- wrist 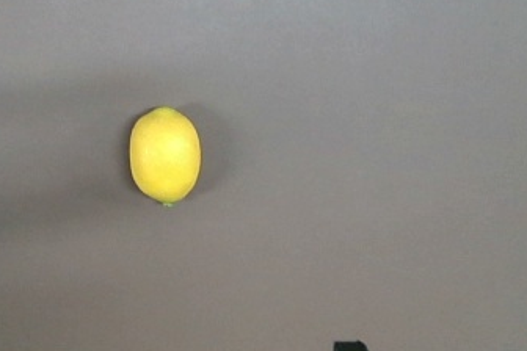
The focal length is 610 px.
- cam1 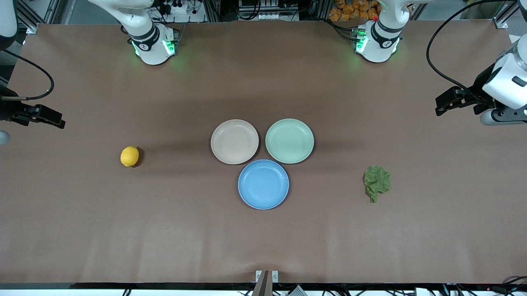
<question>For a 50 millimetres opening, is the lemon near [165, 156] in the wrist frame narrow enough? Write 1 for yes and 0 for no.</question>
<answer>0</answer>
